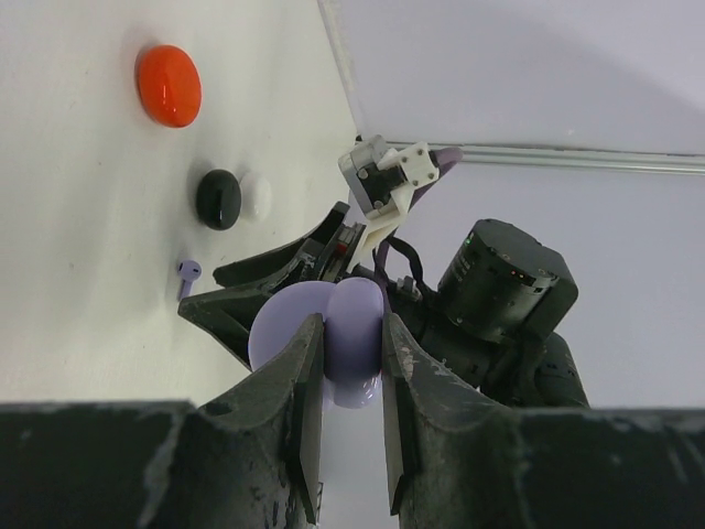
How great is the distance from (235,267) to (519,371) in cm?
21.8

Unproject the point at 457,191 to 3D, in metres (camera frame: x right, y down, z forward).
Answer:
(0.217, -0.160, 0.949)

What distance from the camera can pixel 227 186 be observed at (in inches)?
13.44

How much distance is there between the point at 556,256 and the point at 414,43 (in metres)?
0.525

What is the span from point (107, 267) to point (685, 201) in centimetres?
103.8

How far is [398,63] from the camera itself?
708mm

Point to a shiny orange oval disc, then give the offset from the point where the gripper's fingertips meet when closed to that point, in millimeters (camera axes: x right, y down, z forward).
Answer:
(169, 84), offset (-113, -128, 109)

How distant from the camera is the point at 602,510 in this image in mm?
30

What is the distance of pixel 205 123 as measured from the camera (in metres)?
0.335

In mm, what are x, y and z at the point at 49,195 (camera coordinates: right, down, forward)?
(-149, -32, 203)

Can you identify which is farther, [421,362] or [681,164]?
[681,164]

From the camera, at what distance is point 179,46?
293 mm

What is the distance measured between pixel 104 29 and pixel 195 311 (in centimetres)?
17.2

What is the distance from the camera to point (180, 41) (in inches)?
11.58

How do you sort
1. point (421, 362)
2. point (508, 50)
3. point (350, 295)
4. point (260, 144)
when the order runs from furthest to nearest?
point (508, 50), point (260, 144), point (350, 295), point (421, 362)

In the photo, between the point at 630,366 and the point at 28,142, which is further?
the point at 630,366

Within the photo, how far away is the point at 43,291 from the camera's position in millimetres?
205

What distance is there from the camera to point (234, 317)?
0.284 m

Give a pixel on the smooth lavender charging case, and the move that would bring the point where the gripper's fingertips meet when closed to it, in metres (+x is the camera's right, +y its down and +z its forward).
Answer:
(277, 332), offset (-0.028, 0.006, 0.010)
